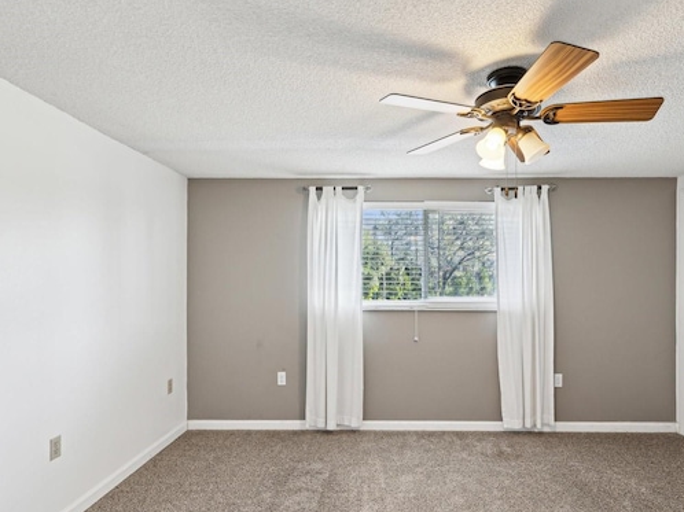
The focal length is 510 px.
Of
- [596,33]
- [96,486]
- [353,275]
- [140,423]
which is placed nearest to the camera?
[596,33]

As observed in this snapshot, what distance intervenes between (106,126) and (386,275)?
2444 millimetres

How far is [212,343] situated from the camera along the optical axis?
455cm

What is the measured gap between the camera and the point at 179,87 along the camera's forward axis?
2.44 m

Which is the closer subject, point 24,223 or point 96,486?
point 24,223

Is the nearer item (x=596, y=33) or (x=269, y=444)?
(x=596, y=33)

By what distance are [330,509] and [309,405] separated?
1.49 metres

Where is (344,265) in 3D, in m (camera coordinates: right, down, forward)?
(0.02, 0.09, 4.41)

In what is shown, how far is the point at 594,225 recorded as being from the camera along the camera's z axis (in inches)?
171

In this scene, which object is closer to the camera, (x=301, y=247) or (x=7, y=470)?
(x=7, y=470)

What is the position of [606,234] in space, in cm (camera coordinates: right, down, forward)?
(231, -19, 434)

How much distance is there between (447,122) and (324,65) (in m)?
0.99

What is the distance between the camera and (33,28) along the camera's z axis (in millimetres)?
1913

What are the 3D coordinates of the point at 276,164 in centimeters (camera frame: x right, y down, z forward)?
(-49, -70, 399)

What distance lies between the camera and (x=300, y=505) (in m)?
2.94

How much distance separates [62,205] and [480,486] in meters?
2.96

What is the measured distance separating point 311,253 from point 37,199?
2199 millimetres

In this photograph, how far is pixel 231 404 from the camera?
14.8 ft

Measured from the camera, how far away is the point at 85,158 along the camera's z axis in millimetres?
3075

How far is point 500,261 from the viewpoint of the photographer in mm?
4303

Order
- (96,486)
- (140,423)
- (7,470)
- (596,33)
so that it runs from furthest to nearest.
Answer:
1. (140,423)
2. (96,486)
3. (7,470)
4. (596,33)

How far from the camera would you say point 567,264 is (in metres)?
4.35

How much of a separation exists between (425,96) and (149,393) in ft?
9.44
